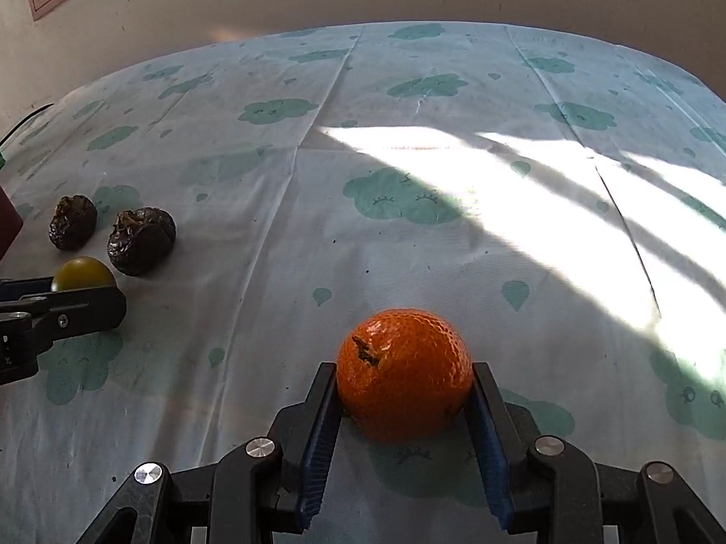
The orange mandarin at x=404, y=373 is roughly 38 mm across.
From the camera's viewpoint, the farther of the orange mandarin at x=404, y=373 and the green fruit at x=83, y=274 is the green fruit.
